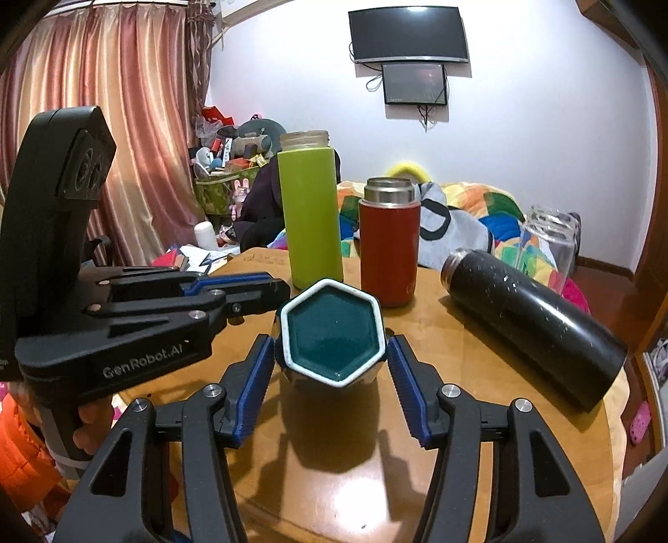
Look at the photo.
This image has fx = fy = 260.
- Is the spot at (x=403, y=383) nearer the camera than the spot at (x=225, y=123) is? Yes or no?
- Yes
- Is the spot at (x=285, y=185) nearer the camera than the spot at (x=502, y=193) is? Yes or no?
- Yes
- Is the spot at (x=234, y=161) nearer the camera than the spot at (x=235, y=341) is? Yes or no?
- No
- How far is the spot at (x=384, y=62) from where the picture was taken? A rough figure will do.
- 47 inches
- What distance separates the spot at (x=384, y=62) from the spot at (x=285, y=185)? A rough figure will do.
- 64 inches
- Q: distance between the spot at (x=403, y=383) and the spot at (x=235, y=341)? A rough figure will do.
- 8 inches
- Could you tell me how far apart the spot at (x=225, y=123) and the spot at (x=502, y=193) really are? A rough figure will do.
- 83 inches
